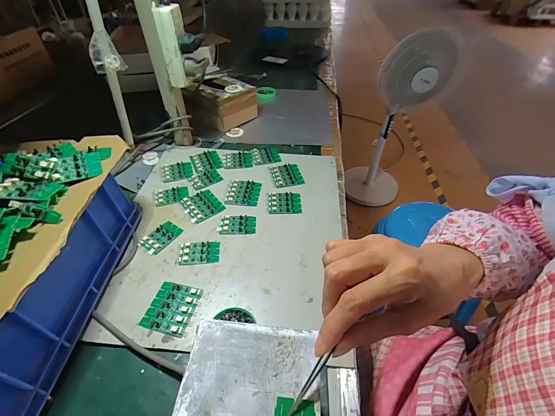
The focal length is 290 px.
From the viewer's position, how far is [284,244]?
1.579ft

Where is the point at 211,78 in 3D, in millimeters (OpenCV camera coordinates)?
(-185, -363, 801)

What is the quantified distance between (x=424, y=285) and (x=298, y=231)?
12.63 inches

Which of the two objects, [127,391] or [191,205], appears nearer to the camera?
[127,391]

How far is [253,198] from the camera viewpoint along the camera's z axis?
562 mm

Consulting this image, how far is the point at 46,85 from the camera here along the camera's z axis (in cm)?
103.0

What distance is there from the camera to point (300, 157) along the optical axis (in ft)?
2.172

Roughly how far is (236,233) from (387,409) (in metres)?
0.345

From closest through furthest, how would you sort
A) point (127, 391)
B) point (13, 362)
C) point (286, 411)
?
point (286, 411) < point (13, 362) < point (127, 391)

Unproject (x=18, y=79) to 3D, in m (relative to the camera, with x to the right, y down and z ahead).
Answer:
(-0.837, -0.414, 0.925)

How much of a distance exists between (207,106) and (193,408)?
2.156 feet

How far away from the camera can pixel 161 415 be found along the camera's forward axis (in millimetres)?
319

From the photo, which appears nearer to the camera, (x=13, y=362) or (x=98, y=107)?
(x=13, y=362)

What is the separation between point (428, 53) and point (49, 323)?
4.490ft

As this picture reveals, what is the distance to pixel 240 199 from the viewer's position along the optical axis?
1.825ft

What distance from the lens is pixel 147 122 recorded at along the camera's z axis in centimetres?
101.2

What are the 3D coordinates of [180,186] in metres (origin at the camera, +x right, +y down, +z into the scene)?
(-0.198, -0.044, 0.585)

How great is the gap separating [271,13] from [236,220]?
1.642 metres

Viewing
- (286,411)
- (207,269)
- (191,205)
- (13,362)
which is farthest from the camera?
(191,205)

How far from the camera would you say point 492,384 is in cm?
23.0

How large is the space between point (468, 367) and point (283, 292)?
22.9 centimetres

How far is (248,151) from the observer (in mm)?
669
